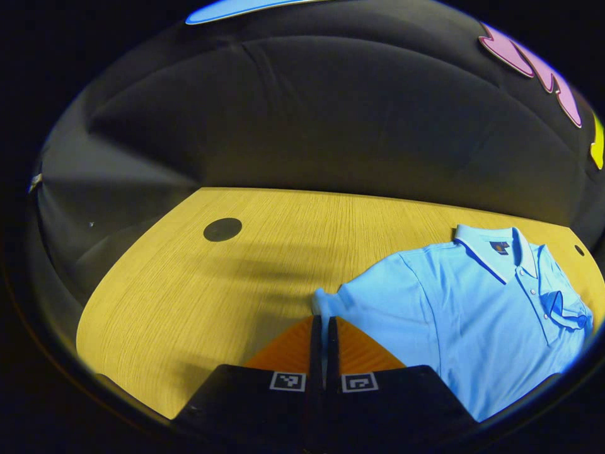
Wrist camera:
Seen from the camera, pixel (455, 267) lies at a depth of 188 millimeters.
Pixel (157, 204) appears at a camera distance of 302 millimeters.
Pixel (400, 369) lies at roughly 57 millimeters from the camera.
In camera coordinates, pixel (347, 200) has a depth of 321 millimeters.
In camera coordinates, pixel (478, 242) has a depth of 210 millimeters.
The distance between the lens and pixel (307, 268) is 206 millimeters.
Measured from the camera, pixel (210, 318) is 156 millimeters away.
The real-world distance between pixel (210, 318) and pixel (347, 200) is approximately 271 millimeters.
